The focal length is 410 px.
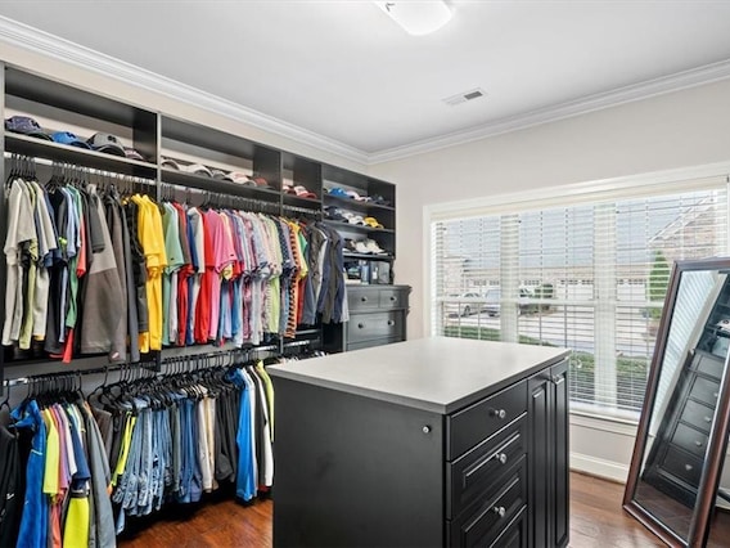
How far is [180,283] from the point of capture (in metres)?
2.36

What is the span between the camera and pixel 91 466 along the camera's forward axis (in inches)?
74.7

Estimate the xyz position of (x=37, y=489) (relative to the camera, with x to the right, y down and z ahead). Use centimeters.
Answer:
(-143, 94, 175)

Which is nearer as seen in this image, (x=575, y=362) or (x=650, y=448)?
(x=650, y=448)

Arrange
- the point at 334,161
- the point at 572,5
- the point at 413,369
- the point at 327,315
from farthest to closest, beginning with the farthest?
the point at 334,161
the point at 327,315
the point at 572,5
the point at 413,369

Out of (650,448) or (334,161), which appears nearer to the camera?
(650,448)

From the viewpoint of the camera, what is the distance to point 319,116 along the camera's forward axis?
3391 mm

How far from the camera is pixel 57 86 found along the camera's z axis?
206cm

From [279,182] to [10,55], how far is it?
163cm

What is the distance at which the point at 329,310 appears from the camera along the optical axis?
3.17 meters

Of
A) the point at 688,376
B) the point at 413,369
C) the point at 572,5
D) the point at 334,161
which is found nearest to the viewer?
the point at 413,369

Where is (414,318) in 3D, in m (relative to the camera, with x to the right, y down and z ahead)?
(0.48, 0.44, 4.10)

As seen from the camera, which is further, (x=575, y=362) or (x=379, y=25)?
(x=575, y=362)

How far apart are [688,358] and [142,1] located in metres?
3.51

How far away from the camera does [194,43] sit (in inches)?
90.5

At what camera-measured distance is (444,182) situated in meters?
3.92

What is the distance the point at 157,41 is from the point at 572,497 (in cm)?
373

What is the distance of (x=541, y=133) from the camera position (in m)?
3.37

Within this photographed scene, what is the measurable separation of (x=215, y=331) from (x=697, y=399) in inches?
108

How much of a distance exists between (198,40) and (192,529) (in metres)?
2.69

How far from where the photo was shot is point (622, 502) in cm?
260

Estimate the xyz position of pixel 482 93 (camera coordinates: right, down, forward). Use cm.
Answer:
(83, -128, 299)

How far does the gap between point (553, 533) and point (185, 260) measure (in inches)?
87.6
